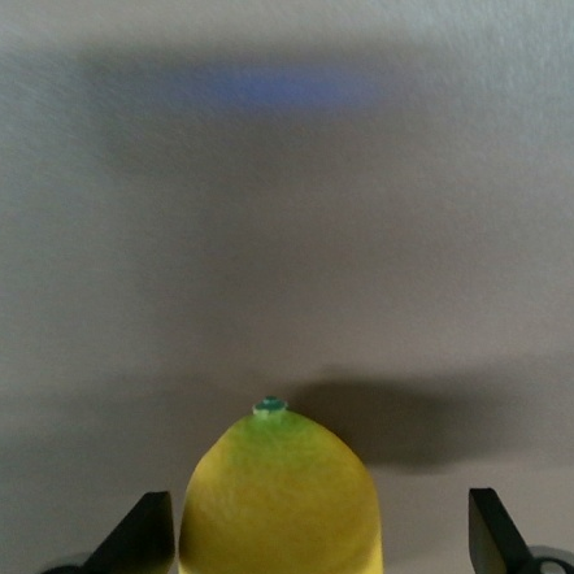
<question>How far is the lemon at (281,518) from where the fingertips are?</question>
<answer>0.039 m</answer>
